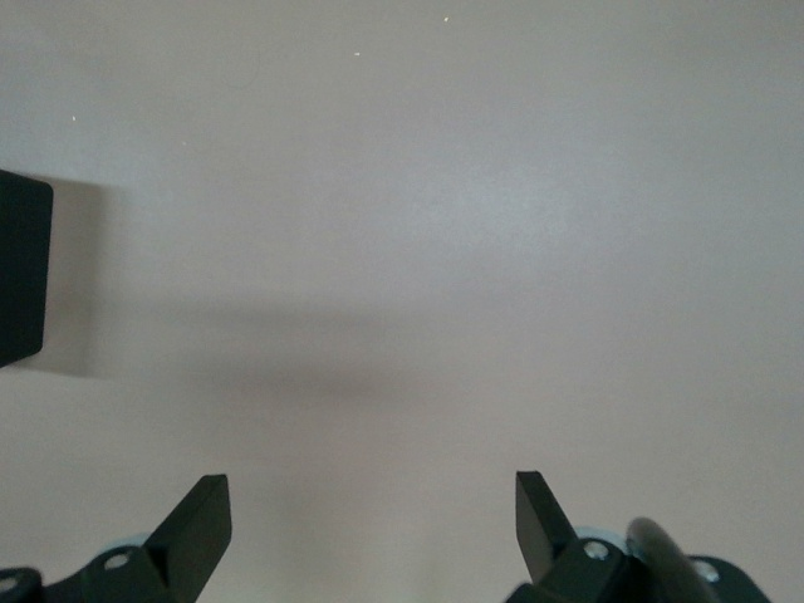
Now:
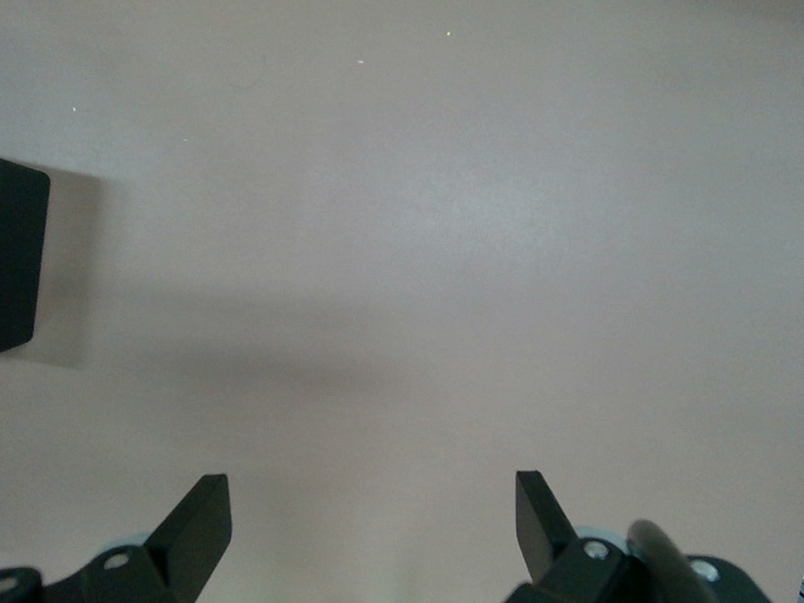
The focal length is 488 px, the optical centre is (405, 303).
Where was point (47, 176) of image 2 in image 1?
[50, 187]
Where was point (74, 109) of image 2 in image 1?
[74, 119]
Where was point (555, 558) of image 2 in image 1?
on the gripper
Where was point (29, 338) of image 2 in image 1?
[39, 348]
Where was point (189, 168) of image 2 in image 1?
[188, 172]
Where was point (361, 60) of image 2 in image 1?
[357, 53]
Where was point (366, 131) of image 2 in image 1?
[365, 124]
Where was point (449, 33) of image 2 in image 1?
[446, 19]
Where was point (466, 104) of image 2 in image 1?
[467, 92]
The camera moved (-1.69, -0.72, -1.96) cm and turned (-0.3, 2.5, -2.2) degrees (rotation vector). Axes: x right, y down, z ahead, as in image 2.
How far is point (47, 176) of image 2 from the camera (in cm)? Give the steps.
Same point in image 1: (50, 187)
Lens distortion: small
With the camera's turn undone = (50, 187) rotated by (0.3, -2.5, 2.2) degrees = (21, 166)
Shift in x = 21 - 47 = -26 px
Pixels from centre = 21 - 405 = -384 px
Depth = (focal length * move right - pixels from centre * move ahead) / shift = (488 * (-1.69) - (-384) * (-1.96)) / (-26) = (-824.72 - 752.64) / (-26) = -1577.36 / (-26) = 60.7 cm
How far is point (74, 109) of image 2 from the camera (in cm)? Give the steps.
Same point in image 1: (74, 119)
Lens distortion: small
With the camera's turn undone = (74, 119) rotated by (0.3, -2.5, 2.2) degrees = (49, 97)
Shift in x = 49 - 74 = -25 px
Pixels from centre = 49 - 405 = -356 px
Depth = (focal length * move right - pixels from centre * move ahead) / shift = (488 * (-1.69) - (-356) * (-1.96)) / (-25) = (-824.72 - 697.76) / (-25) = -1522.48 / (-25) = 60.9 cm
